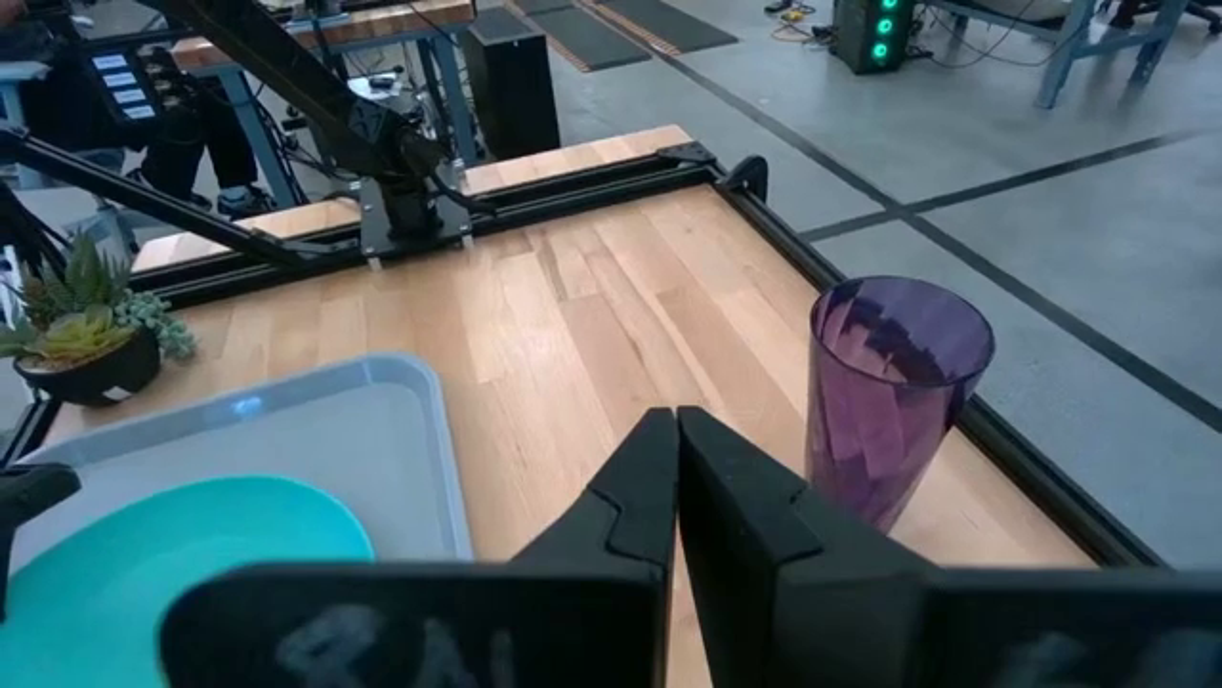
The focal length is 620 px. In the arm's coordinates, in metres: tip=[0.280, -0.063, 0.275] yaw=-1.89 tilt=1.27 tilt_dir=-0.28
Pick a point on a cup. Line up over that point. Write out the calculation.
Cup: at (896, 390)
Spot straight below the gripper: below the picture
Error right in the picture ≈ 0.116 m
Error up in the picture ≈ 0.149 m
Picture right, in the arm's axes = (cos(yaw), sin(yaw)) = (cos(-1.89), sin(-1.89)) = (-0.314, -0.949)
Picture up, in the arm's axes = (-sin(yaw), cos(yaw)) = (0.949, -0.314)
Move = error right × picture right + error up × picture up = 0.116 × (-0.314, -0.949) + 0.149 × (0.949, -0.314) = (0.105, -0.157) m
New position = tip + move = (0.280, -0.063) + (0.105, -0.157) = (0.385, -0.220) m
Length of the move = √(0.105² + (-0.157)²) = 0.189 m
Lined up before moving (within 0.02 m)? 0.189 ≥ 0.02, so no
